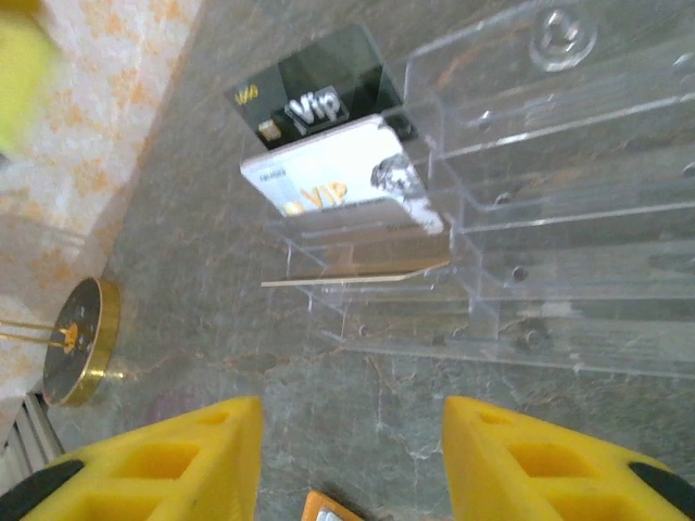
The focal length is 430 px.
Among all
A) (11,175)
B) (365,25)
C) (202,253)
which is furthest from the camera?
(11,175)

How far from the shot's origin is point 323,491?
0.242m

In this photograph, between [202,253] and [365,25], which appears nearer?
[365,25]

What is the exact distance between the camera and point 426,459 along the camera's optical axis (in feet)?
0.689

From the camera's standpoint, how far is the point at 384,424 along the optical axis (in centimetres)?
23.0

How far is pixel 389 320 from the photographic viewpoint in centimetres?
24.7

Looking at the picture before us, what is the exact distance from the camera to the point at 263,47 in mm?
451

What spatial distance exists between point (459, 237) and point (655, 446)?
107 mm

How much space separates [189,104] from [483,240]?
17.80 inches

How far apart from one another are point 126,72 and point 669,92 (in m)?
0.670

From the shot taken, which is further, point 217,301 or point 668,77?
point 217,301

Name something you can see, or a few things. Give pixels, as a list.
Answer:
- wire rack [76, 338]
- clear stepped acrylic stand [543, 217]

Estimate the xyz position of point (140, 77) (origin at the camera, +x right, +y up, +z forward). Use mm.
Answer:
(-318, 270, 633)

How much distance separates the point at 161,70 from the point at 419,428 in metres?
0.663

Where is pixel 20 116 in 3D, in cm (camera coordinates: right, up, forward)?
(-10.5, 4.4, 13.3)

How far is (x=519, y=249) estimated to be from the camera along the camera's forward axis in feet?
0.691

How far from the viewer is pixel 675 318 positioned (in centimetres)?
16.3

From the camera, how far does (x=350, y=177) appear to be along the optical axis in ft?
0.607
